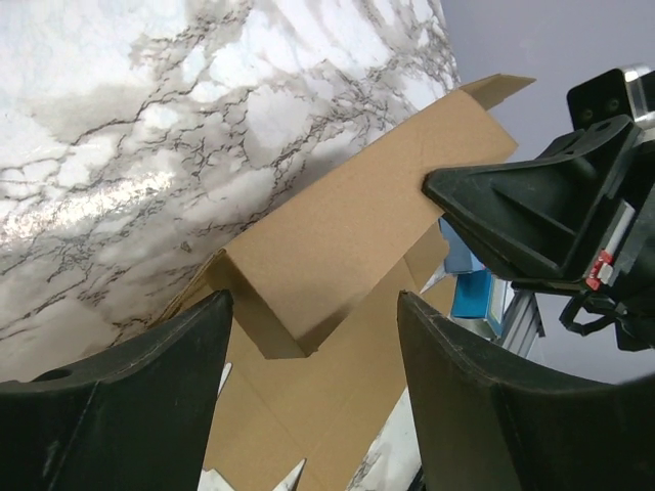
The estimated depth of pixel [567, 332] from the camera is 68 cm.
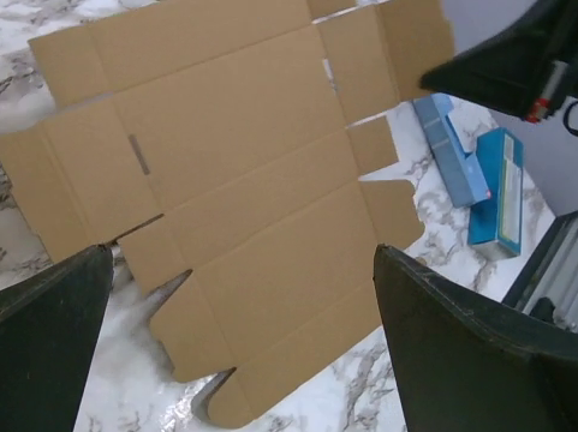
The estimated depth of pixel [481, 59] from the camera is 38 cm.
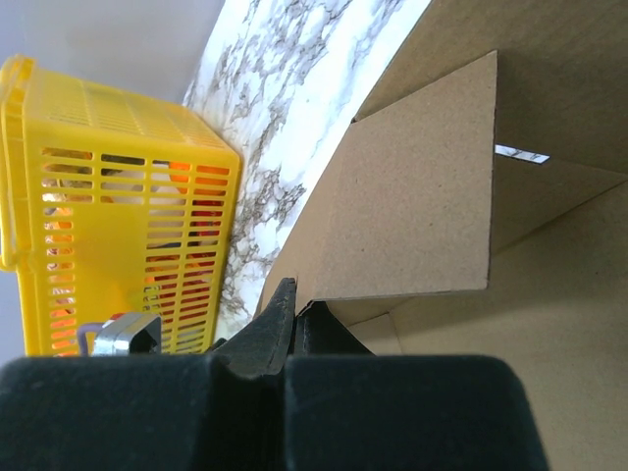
The estimated depth of pixel [354, 184] from the camera is 11 cm.
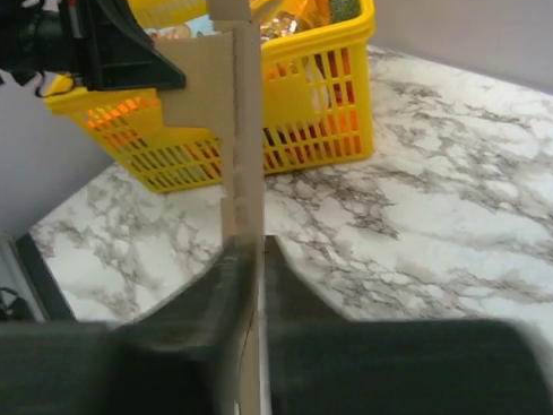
The estimated depth of pixel [66, 117] from the camera is 80 cm.
